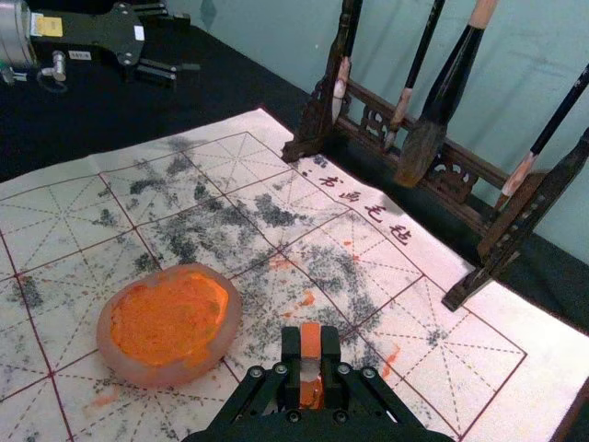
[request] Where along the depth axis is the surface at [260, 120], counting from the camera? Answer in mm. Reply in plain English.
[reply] That's 523 millimetres.
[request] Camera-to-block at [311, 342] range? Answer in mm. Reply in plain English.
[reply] The block at [311, 342] sits about 149 millimetres away.
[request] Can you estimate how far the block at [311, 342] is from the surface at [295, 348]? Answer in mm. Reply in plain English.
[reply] roughly 8 millimetres
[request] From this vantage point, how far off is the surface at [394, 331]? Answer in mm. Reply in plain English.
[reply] The depth is 295 millimetres.
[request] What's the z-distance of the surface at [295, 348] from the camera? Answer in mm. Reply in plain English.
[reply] Estimated at 145 millimetres.
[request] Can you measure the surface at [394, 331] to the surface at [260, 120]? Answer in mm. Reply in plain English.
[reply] I'd say 352 millimetres.
